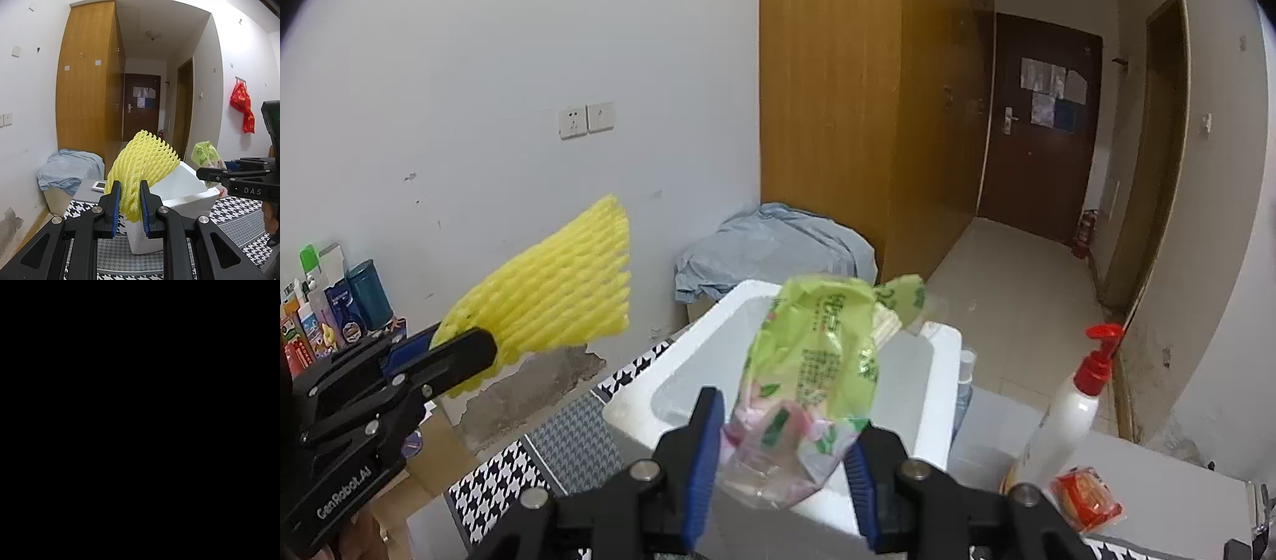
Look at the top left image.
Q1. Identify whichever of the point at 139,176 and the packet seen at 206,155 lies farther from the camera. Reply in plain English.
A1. The packet seen at 206,155, it's more distant.

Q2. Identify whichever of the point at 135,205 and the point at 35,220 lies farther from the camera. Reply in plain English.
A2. The point at 35,220, it's more distant.

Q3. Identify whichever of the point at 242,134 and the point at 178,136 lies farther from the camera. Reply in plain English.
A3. The point at 178,136, it's more distant.

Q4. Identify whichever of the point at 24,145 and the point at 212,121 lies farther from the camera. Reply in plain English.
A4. The point at 212,121, it's more distant.

